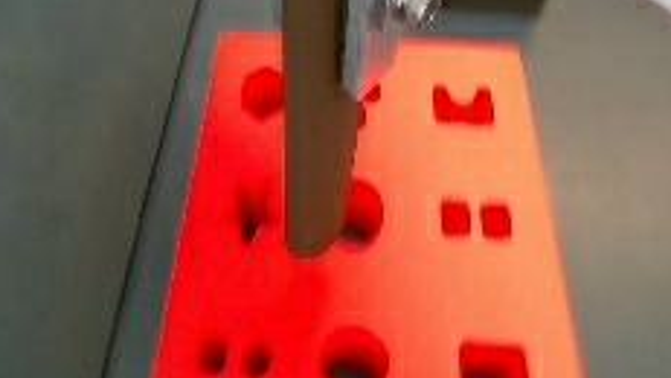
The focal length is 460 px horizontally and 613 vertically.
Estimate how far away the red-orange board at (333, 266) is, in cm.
27.1
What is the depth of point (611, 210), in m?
0.333
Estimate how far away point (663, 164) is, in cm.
34.8
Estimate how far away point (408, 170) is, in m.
0.297
